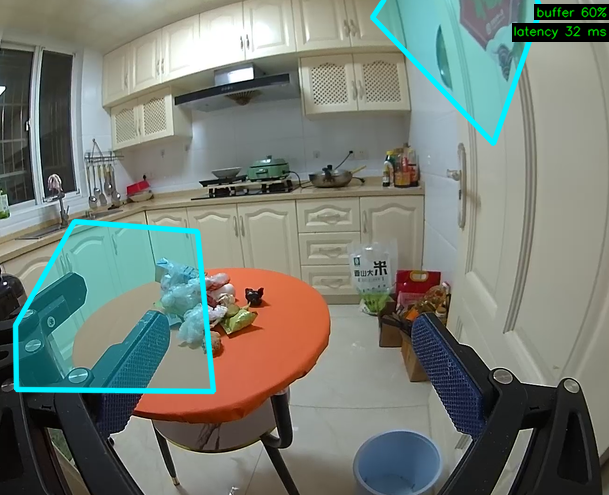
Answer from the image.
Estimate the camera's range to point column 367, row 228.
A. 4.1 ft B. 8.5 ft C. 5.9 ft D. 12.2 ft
C
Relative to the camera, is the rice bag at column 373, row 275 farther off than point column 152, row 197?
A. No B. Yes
A
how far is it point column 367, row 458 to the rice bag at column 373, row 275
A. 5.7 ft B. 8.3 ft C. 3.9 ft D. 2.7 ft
C
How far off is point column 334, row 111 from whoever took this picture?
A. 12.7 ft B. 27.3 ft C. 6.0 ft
C
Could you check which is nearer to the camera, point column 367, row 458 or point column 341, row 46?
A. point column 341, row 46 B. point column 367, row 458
B
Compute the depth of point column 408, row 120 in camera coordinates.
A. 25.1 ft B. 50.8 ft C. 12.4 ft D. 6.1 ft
D
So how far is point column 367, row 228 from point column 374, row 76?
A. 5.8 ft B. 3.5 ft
B
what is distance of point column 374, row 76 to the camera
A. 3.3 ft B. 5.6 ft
B
